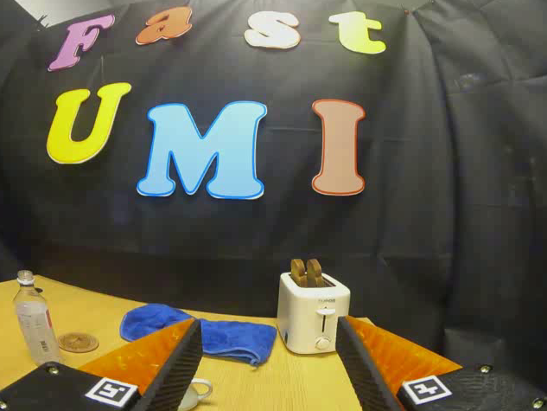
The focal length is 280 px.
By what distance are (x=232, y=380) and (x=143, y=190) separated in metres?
0.59

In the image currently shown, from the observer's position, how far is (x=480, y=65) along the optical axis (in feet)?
1.79

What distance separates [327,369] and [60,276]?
2.853 feet

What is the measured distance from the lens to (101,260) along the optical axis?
702 mm

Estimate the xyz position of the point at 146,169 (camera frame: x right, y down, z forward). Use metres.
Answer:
(-0.362, -0.117, 0.720)

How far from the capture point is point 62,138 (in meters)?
0.69

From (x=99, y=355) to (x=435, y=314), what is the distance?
2.603 ft

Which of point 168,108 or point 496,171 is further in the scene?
point 168,108

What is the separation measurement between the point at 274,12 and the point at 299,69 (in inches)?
14.71

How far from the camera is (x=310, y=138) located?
2.427 feet

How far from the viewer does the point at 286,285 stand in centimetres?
57.0

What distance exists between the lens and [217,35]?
779 millimetres

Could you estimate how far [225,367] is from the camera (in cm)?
42.5

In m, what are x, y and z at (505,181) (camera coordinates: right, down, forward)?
(0.559, -0.065, 0.485)

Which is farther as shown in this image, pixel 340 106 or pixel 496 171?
pixel 340 106

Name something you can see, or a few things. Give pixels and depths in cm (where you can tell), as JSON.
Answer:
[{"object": "white toaster", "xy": [312, 311], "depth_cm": 48.5}, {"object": "crumpled blue cloth", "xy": [206, 334]}, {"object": "bottle", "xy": [34, 319]}, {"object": "round brown coaster", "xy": [77, 340], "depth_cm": 39.7}, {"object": "white teapot", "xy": [193, 394], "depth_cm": 28.3}]

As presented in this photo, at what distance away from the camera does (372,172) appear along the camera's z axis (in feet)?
2.44
